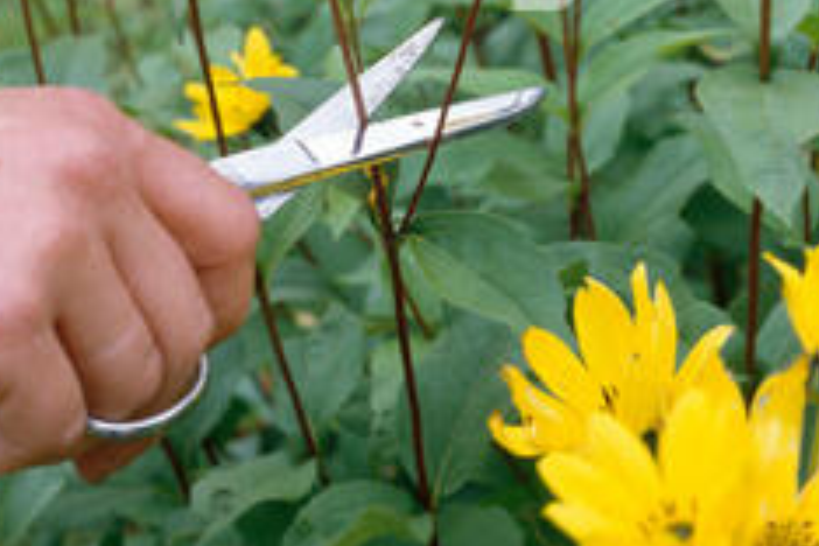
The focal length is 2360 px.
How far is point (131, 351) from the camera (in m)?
0.571
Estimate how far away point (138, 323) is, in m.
0.571
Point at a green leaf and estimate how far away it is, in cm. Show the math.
Location: (768, 127)
Opposite edges: (743, 68), (792, 211)
Size in the image = √((792 - 743)² + (211 - 68)²) = 151 px
Actual size ≈ 4.2 cm
Distance from the camera = focal length × actual size / size in the image = 2360 × 4.2 / 151 = 65.6 cm
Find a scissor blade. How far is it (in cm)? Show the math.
Location: (369, 145)
Opposite edges: (229, 176), (540, 99)
Size in the image = √((540 - 229)² + (176 - 99)²) = 320 px
Actual size ≈ 8.8 cm
Distance from the camera = focal length × actual size / size in the image = 2360 × 8.8 / 320 = 64.9 cm
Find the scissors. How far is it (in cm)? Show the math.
Location: (334, 159)
Opposite edges: (89, 418), (442, 22)
Size in the image = √((442 - 89)² + (418 - 22)²) = 530 px
Actual size ≈ 14.6 cm
Distance from the camera = focal length × actual size / size in the image = 2360 × 14.6 / 530 = 65.0 cm
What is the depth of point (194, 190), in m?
0.588
